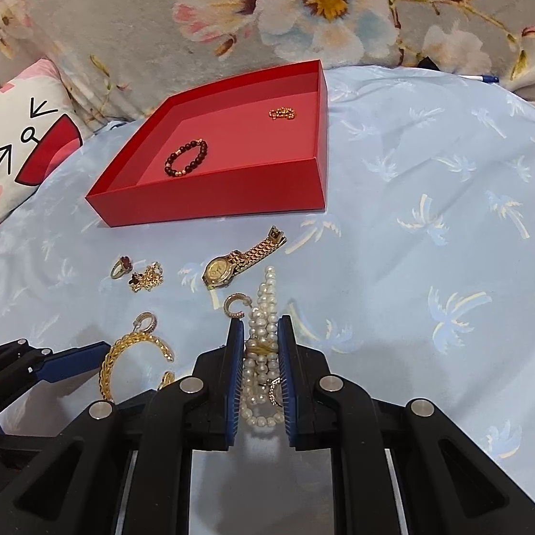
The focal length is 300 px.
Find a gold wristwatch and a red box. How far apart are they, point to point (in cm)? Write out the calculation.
Gold wristwatch: pixel (220, 270), depth ≈ 21.0 cm
Red box: pixel (263, 164), depth ≈ 20.8 cm
Difference in the image plane ≈ 8.2 cm
Depth difference = 21.0 - 20.8 = 0.2 cm
Straight-line distance = sqrt(difference in the image plane^2 + depth difference^2) = sqrt(8.2^2 + 0.2^2) = 8.2 cm
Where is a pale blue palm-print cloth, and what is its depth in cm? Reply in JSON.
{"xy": [469, 270], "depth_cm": 16.4}
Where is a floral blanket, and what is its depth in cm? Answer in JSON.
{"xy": [138, 17], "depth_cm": 38.4}
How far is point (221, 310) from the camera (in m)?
0.195
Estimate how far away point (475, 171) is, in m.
0.226
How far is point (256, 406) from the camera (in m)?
0.108
